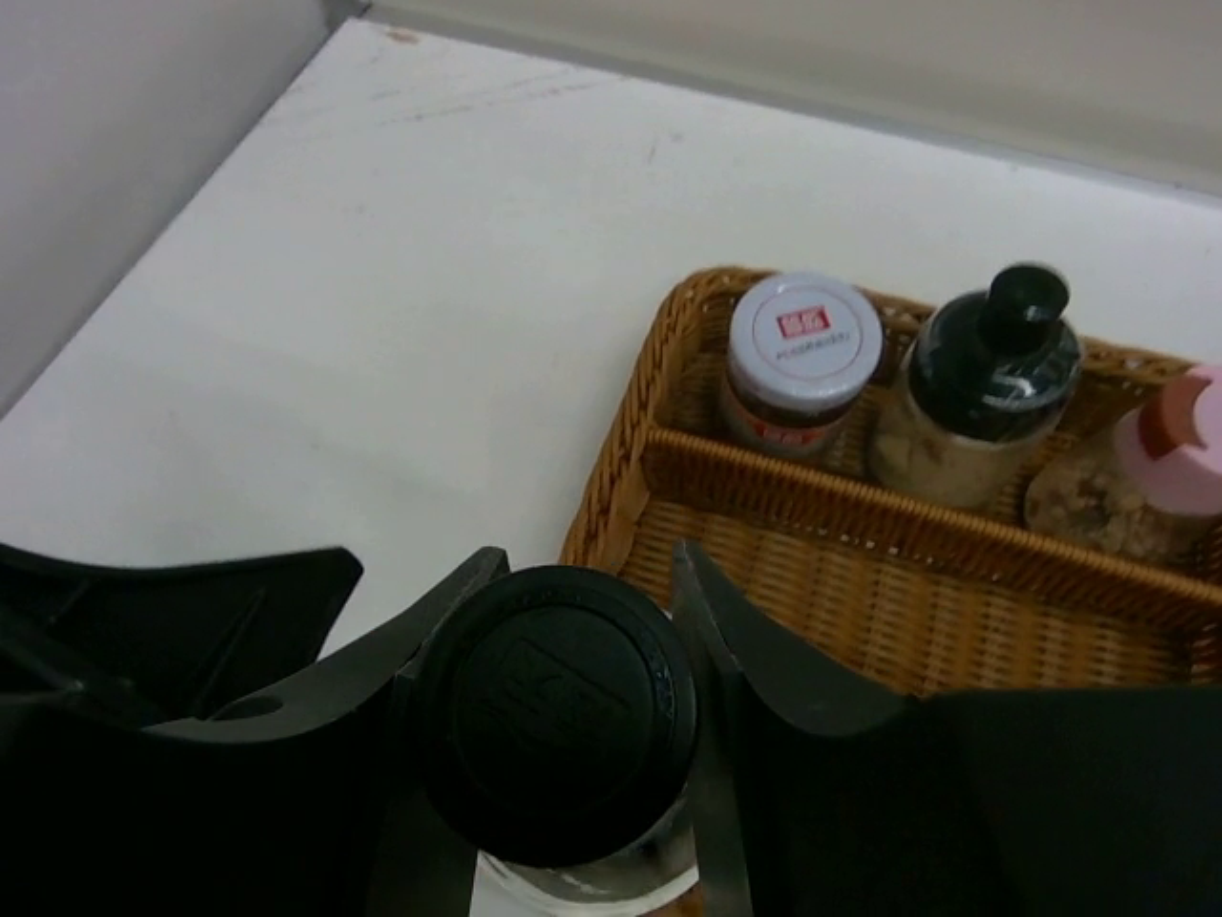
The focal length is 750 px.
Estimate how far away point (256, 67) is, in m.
0.61
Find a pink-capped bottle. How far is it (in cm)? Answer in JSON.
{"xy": [1135, 495], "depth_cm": 28.9}
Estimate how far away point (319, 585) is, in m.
0.23
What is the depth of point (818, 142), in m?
0.49
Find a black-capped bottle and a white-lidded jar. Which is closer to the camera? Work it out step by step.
Black-capped bottle: at (990, 371), depth ~ 27.5 cm
White-lidded jar: at (804, 352), depth ~ 30.3 cm
Compare the depths: 27.5 < 30.3
Closer to the camera: black-capped bottle
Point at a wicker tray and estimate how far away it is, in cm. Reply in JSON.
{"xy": [927, 597], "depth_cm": 35.1}
